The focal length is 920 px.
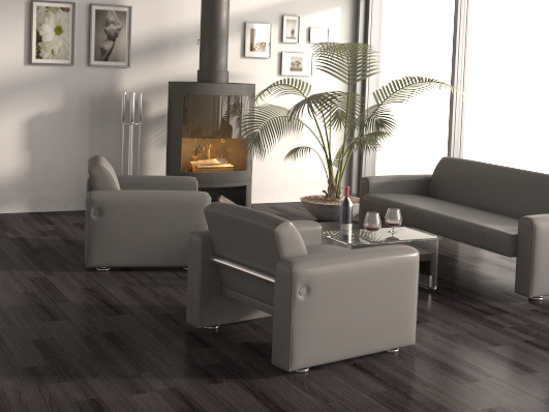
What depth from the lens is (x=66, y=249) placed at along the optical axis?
690 centimetres

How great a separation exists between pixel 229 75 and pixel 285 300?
511cm

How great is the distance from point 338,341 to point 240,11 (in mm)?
5270

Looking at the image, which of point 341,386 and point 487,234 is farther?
point 487,234

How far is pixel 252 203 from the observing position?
9411mm

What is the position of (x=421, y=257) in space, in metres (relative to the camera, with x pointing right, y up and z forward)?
(0.95, -0.33, 5.99)

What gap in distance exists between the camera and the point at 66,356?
4526 mm

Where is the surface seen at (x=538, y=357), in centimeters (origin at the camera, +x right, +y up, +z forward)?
(135, -77, 477)

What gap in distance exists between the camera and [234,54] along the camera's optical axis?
29.7 feet

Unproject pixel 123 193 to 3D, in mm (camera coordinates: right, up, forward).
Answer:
(-1017, 90, 6206)

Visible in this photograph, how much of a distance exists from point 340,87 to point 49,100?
307 centimetres

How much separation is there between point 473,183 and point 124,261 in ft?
9.25

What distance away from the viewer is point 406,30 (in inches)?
390

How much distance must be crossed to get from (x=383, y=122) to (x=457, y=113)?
84 centimetres

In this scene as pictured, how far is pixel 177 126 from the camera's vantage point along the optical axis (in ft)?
27.1

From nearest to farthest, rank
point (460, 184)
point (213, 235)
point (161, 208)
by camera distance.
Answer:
point (213, 235), point (161, 208), point (460, 184)

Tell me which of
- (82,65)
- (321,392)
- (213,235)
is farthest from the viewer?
(82,65)

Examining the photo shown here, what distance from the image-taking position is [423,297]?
589cm

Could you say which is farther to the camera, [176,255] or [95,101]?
[95,101]

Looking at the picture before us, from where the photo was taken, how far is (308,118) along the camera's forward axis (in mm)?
9544

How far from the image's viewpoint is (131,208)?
6.20m

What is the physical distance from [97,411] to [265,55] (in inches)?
230

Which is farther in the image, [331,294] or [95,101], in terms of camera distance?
[95,101]
